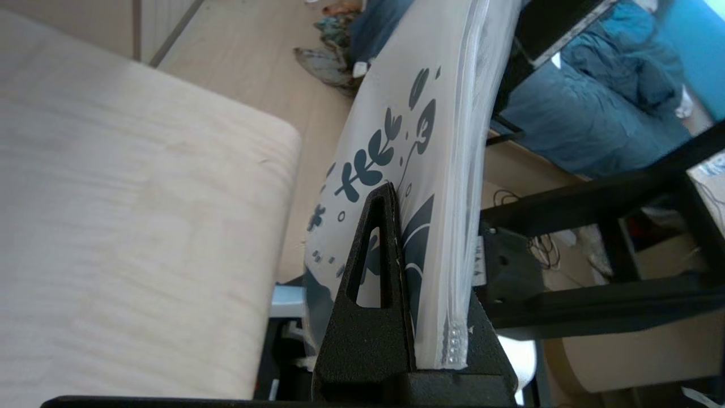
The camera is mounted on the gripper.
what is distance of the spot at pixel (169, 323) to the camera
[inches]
10.5 inches
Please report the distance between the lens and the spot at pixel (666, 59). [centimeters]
176.8 centimeters
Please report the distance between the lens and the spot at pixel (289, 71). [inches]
62.2 inches
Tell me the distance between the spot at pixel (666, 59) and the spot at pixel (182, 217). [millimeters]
2300 millimeters
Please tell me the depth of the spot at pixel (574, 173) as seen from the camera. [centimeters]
165.0 centimeters
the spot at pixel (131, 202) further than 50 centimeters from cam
no
